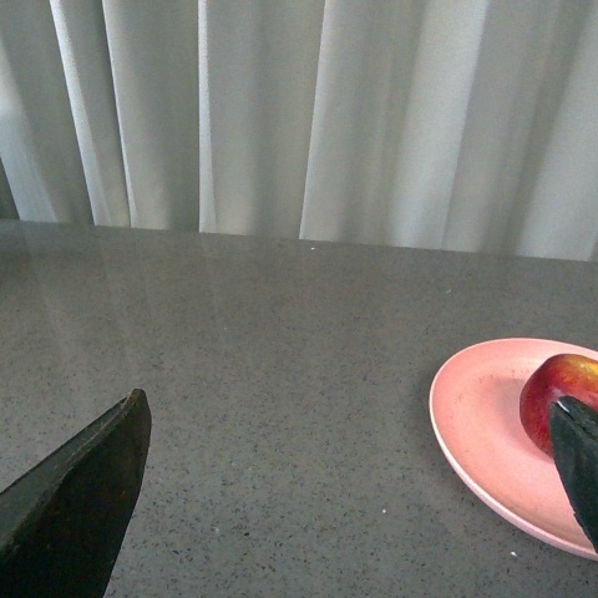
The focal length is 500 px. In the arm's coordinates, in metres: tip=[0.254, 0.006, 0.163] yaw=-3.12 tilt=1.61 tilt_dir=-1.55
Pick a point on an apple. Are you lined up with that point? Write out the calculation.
Apple: pixel (594, 383)
Where the gripper would land if it went straight down: below the image
Gap right in the image ≈ 0.213 m
Gap up in the image ≈ 0.213 m
Image right, in the arm's axes = (cos(yaw), sin(yaw)) = (cos(-3.12), sin(-3.12)) = (-1.000, -0.022)
Image up, in the arm's axes = (-sin(yaw), cos(yaw)) = (0.022, -1.000)
Move = gap right × image right + gap up × image up = 0.213 × (-1.000, -0.022) + 0.213 × (0.022, -1.000) = (-0.208, -0.218) m
New position = tip + move = (0.254, 0.006) + (-0.208, -0.218) = (0.046, -0.212) m
Distance to move = √((-0.208)² + (-0.218)²) = 0.301 m
Lined up (within 0.02 m)? 0.301 ≥ 0.02, so no
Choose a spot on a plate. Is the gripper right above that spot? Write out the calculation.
Plate: pixel (476, 389)
Where the gripper would land if it went straight down: below the image
Gap right in the image ≈ 0.161 m
Gap up in the image ≈ 0.288 m
Image right, in the arm's axes = (cos(yaw), sin(yaw)) = (cos(-3.12), sin(-3.12)) = (-1.000, -0.022)
Image up, in the arm's axes = (-sin(yaw), cos(yaw)) = (0.022, -1.000)
Move = gap right × image right + gap up × image up = 0.161 × (-1.000, -0.022) + 0.288 × (0.022, -1.000) = (-0.155, -0.292) m
New position = tip + move = (0.254, 0.006) + (-0.155, -0.292) = (0.099, -0.286) m
Distance to move = √((-0.155)² + (-0.292)²) = 0.331 m
Lined up (within 0.02 m)? 0.331 ≥ 0.02, so no
